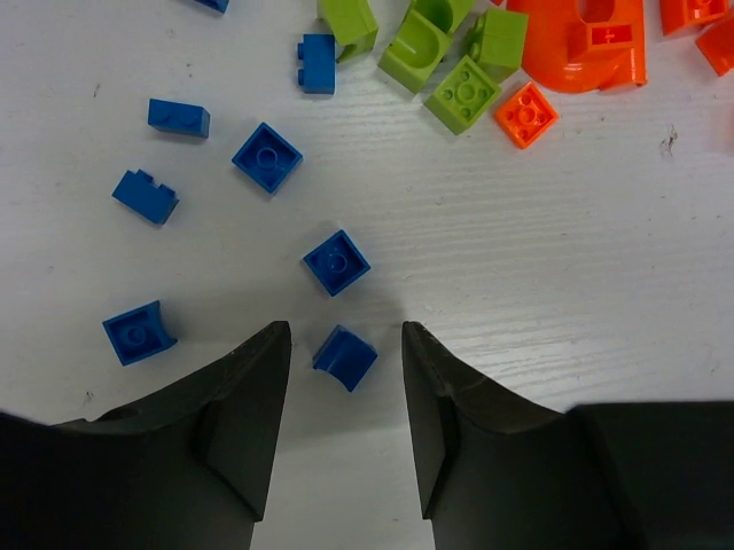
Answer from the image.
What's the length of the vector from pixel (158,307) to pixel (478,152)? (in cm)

approx. 11.9cm

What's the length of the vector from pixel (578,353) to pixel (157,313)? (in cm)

approx. 14.9cm

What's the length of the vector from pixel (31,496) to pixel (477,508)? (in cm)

approx. 5.4cm

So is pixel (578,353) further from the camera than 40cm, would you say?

no

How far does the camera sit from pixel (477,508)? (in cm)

approx. 6.4cm

